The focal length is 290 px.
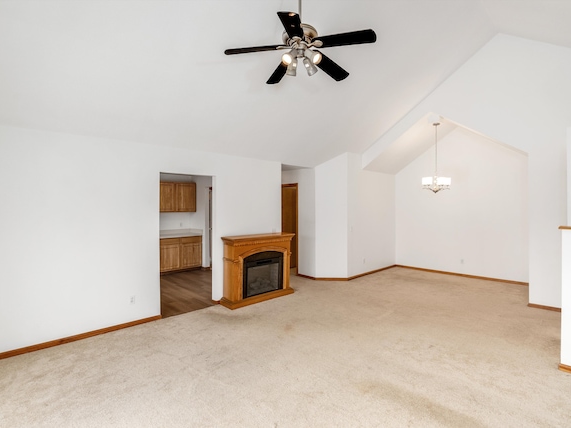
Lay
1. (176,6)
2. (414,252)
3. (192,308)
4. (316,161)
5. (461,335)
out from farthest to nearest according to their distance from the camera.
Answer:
(414,252) > (316,161) > (192,308) > (461,335) > (176,6)

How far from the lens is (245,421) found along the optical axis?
6.81 ft

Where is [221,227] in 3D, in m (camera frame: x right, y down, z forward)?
(-1.05, 0.22, 4.78)

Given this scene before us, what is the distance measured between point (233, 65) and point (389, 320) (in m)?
3.71

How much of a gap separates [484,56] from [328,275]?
4.69 metres

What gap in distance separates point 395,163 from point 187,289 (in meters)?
5.34

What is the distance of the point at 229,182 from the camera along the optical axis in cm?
485

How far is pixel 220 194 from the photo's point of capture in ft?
15.5

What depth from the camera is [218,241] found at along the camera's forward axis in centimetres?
472

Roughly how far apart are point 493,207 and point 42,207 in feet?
24.8

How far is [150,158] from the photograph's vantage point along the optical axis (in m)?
3.95

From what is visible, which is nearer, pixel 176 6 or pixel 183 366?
pixel 176 6

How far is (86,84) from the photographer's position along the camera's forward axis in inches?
110

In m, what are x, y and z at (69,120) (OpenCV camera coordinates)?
(-2.35, -1.02, 3.16)

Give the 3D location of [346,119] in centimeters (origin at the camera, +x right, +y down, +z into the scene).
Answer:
(100, -155, 478)

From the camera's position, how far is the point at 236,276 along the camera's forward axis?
4492 mm

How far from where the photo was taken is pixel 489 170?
6.09m

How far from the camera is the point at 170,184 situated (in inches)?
267

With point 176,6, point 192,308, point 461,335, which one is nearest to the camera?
point 176,6

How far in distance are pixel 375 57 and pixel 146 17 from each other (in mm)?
2669

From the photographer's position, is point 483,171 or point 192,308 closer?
point 192,308

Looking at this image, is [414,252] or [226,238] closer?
[226,238]

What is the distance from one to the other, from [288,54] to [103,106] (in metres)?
2.09
